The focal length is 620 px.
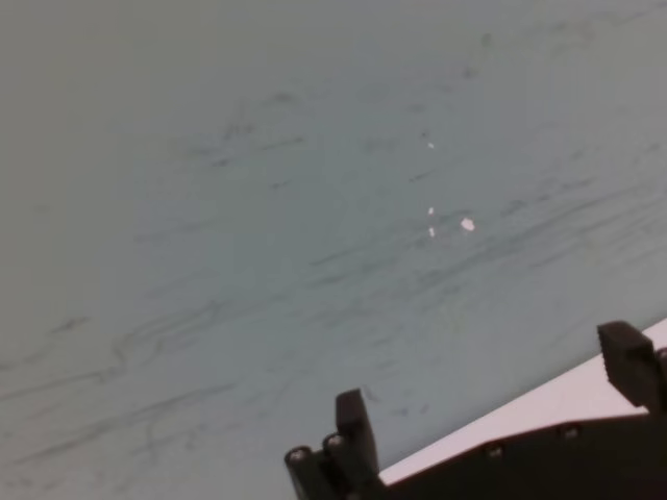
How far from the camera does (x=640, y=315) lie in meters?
0.465

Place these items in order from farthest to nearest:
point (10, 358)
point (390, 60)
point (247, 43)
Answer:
point (390, 60) → point (247, 43) → point (10, 358)

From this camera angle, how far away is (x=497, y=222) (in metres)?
0.425

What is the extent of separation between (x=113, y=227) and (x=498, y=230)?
0.805 feet

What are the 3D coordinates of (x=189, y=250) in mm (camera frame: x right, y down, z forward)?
(-89, -7, 365)

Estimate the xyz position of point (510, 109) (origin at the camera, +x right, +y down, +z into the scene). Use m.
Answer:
(0.113, -0.102, 0.423)

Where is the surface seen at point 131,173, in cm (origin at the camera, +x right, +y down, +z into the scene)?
(-11.7, -5.0, 35.3)

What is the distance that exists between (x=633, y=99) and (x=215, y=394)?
1.159 feet

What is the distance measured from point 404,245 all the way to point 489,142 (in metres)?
0.091

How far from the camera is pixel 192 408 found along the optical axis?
37.0 centimetres

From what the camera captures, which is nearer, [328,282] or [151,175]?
[151,175]

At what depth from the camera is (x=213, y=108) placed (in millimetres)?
365

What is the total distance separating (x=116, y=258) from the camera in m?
0.353

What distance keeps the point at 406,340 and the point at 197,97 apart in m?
0.198

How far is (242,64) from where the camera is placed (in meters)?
0.368

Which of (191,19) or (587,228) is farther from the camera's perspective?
(587,228)

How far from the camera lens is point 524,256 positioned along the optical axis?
0.432m

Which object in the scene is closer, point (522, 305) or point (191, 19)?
point (191, 19)

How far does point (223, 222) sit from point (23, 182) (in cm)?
10.7

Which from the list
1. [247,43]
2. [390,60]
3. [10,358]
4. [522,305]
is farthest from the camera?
[522,305]

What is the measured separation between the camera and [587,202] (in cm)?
44.5

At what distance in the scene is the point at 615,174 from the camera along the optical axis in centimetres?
45.2

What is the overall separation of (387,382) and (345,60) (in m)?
0.205
